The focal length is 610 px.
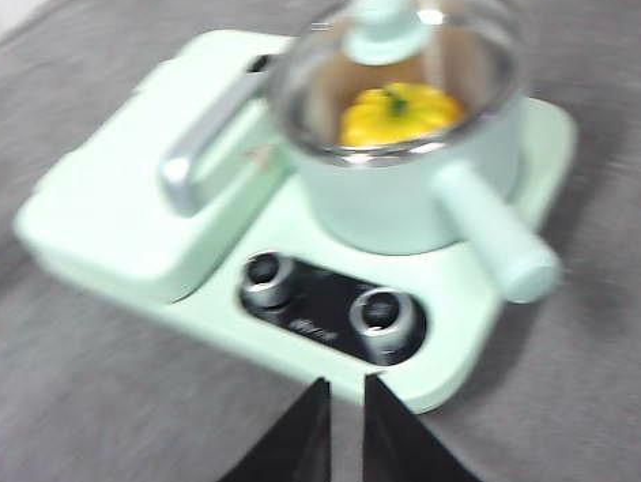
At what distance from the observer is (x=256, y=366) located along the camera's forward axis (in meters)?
0.43

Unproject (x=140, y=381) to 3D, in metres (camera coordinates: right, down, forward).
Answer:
(-0.130, 0.102, 0.451)

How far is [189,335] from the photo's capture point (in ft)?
1.53

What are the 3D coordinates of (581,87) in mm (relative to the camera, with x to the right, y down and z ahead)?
(223, -131, 519)

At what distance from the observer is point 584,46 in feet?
1.81

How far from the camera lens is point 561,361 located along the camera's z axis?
14.71 inches

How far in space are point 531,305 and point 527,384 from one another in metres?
0.06

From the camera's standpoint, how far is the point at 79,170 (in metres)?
0.48

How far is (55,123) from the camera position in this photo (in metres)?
0.71

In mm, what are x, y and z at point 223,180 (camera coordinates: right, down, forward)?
(-66, -42, 427)

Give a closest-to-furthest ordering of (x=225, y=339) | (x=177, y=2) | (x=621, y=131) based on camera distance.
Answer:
(x=225, y=339) < (x=621, y=131) < (x=177, y=2)

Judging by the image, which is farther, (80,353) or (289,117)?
(80,353)

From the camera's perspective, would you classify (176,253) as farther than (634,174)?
No

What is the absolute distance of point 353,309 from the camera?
14.59 inches

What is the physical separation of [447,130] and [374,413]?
0.783 feet

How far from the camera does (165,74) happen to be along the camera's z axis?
21.32 inches

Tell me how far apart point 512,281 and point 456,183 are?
0.232ft

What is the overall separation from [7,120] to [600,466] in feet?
2.35

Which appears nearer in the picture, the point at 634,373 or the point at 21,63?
the point at 634,373

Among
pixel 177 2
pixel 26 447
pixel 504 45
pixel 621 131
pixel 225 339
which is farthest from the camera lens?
pixel 177 2

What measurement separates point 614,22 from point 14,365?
0.60 metres

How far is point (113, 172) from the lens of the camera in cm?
46.9

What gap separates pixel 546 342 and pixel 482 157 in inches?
5.19
